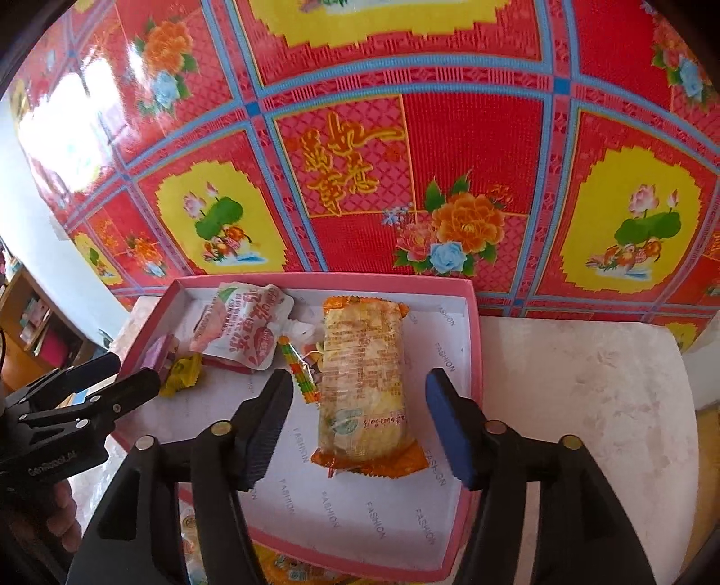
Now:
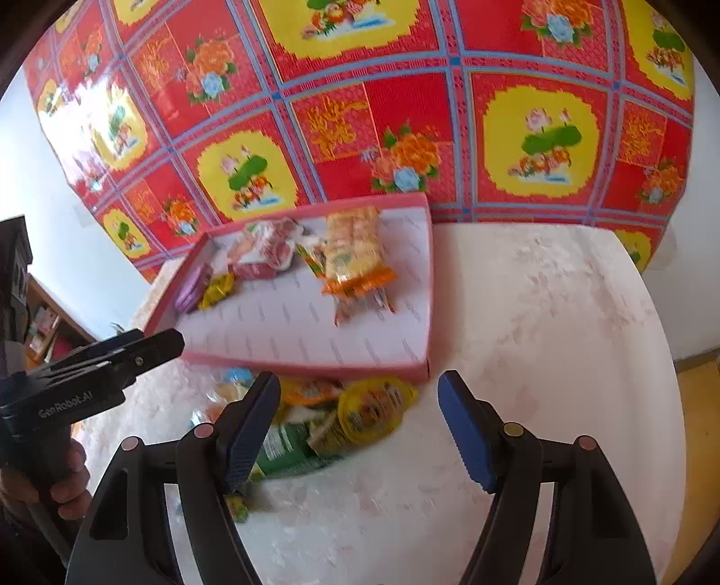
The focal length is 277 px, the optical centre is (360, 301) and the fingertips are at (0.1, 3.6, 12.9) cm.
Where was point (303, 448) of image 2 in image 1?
out of view
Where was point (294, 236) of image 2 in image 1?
[280, 316]
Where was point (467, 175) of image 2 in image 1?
[534, 261]
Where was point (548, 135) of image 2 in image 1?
[648, 222]
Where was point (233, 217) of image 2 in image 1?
[206, 269]
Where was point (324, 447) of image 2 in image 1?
out of view
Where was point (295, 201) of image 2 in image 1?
[284, 264]
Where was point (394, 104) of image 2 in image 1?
[451, 142]
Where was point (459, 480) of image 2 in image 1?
out of view
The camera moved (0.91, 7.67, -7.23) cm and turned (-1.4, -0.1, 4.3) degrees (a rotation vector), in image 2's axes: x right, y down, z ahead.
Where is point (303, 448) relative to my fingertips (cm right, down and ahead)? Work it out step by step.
In image 1: out of view, so can't triangulate
Estimated depth ≈ 11.9 cm
Right of the camera ≈ -2.8 cm
Down from the camera ≈ 7.1 cm
From the fingertips = (right, down, depth) - fingertips = (-2.8, 7.1, 11.9) - (0.1, 3.6, 12.9) = (-2.9, 3.5, -1.0) cm
Between the fingers? no
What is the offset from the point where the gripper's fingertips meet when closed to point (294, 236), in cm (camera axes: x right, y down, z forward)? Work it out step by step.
In image 1: (280, 316)
Lens distortion: small
Corrected for the turn = (280, 316) rotated by (1.4, 0.1, -4.3) degrees = (282, 315)
Parallax in y = 315 - 236 = 79 px
Pixels from centre = 315 - 301 = 14 px
Depth = (focal length * move down - pixels from centre * move ahead) / parallax = (277 * 7.67 - 14 * (-7.23)) / 79 = (2124.59 - (-101.22)) / 79 = 2225.81 / 79 = 28.2 cm
Right of the camera ≈ -7.0 cm
Down from the camera ≈ -6.9 cm
From the fingertips = (right, down, depth) - fingertips = (-7.0, -6.9, 28.2) - (0.1, 3.6, 12.9) = (-7.1, -10.5, 15.3) cm
Between the fingers? no
